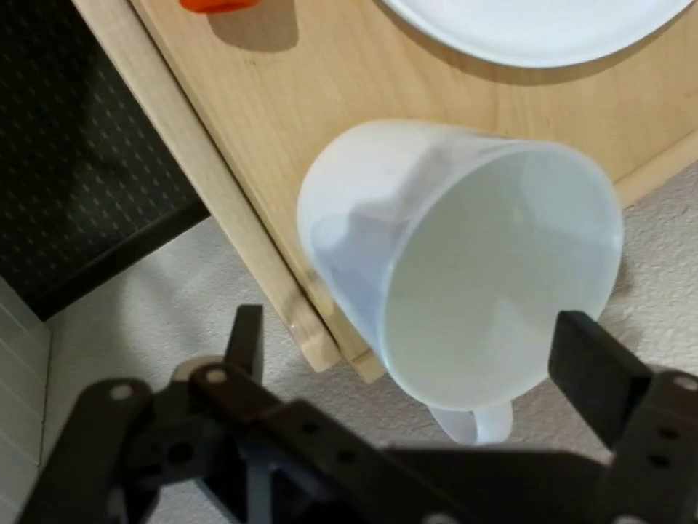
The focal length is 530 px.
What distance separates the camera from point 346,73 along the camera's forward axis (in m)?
0.220

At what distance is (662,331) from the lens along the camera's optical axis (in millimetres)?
374

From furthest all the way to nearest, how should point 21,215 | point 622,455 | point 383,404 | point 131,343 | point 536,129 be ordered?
point 21,215 → point 131,343 → point 383,404 → point 536,129 → point 622,455

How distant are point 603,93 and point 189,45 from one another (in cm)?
21.4

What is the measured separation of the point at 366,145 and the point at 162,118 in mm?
93

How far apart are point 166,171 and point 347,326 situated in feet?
2.375

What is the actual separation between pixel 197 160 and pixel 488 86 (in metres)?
0.140

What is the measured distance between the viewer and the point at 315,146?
0.745 ft

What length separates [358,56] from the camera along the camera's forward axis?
0.220 m

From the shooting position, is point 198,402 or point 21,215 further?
point 21,215

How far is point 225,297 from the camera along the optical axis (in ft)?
2.103

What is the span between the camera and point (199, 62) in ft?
0.644

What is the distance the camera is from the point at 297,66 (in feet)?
0.691

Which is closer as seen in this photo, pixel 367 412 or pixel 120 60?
pixel 120 60

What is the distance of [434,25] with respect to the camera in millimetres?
219

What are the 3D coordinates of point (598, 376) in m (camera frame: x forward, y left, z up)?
(0.140, -0.063, -0.029)

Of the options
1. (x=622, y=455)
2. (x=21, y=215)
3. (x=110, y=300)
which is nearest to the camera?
(x=622, y=455)

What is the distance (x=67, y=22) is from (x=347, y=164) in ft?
2.547

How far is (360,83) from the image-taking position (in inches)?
8.85

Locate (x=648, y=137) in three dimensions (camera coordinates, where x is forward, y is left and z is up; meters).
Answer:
(0.317, -0.171, 0.071)

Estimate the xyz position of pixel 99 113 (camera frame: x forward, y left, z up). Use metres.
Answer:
(0.836, 0.402, 0.240)

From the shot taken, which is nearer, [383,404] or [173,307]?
[383,404]

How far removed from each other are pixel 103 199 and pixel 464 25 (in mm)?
806
